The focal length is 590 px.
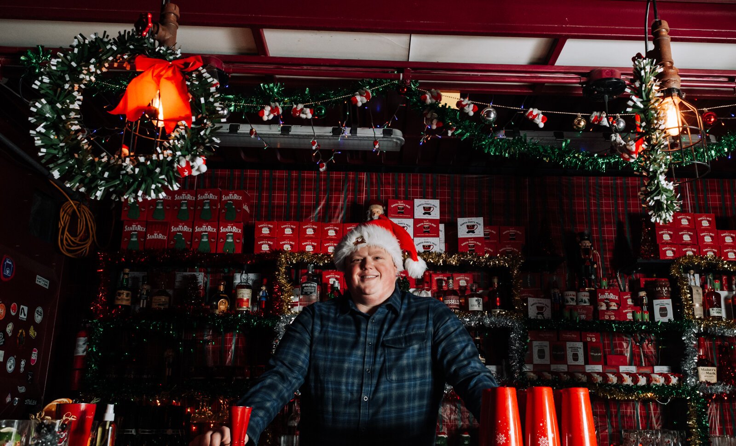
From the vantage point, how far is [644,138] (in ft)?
8.33

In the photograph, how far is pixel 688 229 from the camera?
16.6 ft

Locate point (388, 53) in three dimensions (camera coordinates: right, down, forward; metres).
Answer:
(0.13, -1.04, 3.63)

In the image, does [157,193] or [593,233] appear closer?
[157,193]

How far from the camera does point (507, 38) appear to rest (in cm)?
343

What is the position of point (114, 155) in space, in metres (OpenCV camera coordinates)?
(-0.97, -0.26, 2.28)

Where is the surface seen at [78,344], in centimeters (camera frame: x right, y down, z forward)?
(-236, 99, 483)

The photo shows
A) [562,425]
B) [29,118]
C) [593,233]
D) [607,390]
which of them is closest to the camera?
[562,425]

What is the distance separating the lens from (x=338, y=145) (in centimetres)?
485

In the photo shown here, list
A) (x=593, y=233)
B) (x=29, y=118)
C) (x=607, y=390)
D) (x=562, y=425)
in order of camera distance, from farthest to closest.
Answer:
1. (x=593, y=233)
2. (x=607, y=390)
3. (x=29, y=118)
4. (x=562, y=425)

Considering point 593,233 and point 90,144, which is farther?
point 593,233

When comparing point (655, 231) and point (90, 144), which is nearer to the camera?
point (90, 144)

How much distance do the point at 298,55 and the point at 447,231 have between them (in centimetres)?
244

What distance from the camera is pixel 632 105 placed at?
99.0 inches

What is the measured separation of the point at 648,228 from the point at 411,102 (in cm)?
276

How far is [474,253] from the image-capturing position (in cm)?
495

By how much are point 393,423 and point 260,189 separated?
151 inches

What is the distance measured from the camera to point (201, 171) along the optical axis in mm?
2332

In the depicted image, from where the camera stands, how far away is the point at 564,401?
4.19 feet

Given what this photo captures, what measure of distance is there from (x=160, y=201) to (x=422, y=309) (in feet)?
11.1

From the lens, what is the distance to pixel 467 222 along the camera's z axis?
16.9ft

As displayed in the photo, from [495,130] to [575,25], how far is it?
1576mm

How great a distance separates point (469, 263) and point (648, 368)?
5.91 feet
